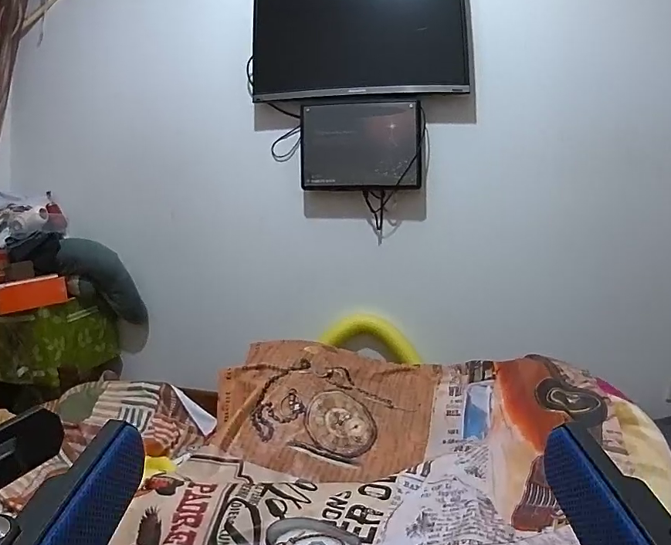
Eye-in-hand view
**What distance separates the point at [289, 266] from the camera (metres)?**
I'd estimate 1.689 metres.

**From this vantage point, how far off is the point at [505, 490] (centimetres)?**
55.2 centimetres or so.

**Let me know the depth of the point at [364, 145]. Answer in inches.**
The point at [364, 145] sits about 58.6 inches away.

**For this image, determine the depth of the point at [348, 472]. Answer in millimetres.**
About 705 millimetres from the camera.

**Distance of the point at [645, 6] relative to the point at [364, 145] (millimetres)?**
About 1184 millimetres.

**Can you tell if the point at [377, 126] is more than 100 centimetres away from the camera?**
Yes

